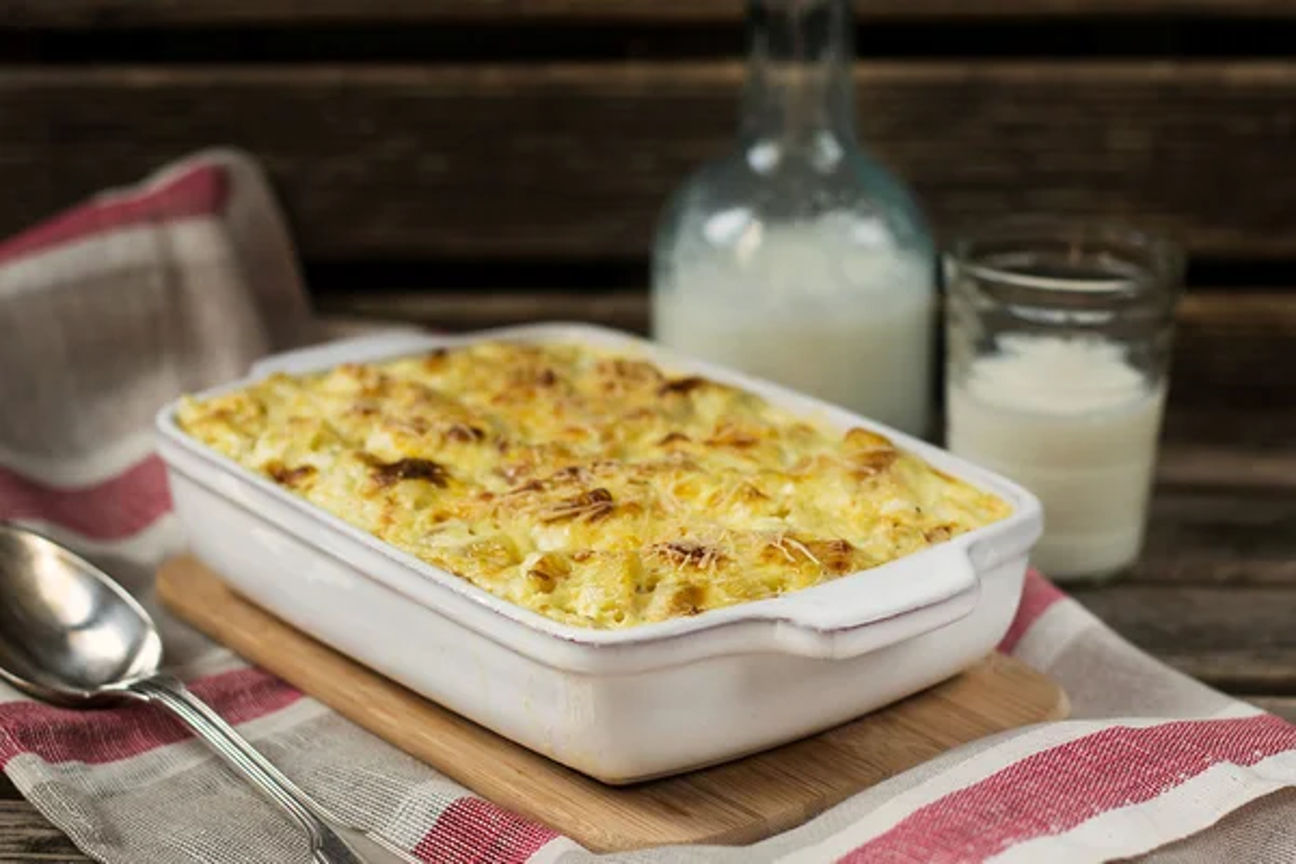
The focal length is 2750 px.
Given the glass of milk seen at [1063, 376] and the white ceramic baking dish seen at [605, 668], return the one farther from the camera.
The glass of milk.
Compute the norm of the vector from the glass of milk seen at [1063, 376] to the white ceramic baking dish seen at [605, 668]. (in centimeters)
28.5 centimeters.
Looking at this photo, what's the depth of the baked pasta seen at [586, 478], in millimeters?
864 millimeters.
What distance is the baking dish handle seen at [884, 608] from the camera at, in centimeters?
77.7 centimeters.
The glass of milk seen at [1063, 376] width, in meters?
0.080 meters.
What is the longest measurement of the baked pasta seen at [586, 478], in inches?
10.2 inches.
